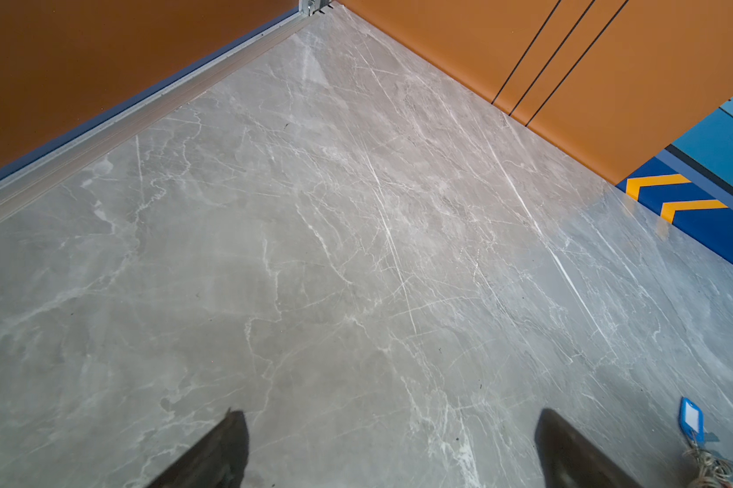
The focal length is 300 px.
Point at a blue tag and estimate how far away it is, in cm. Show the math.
Pixel: (690, 410)
Edges: (691, 401), (691, 440)
Apparent size = 440 - 401 = 39 px
Actual size: about 4.1 cm
Distance = focal length * actual size / apparent size = 300 * 4.1 / 39 = 31.5 cm
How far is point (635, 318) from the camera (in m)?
0.36
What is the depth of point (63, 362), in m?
0.16
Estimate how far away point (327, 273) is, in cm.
24.3
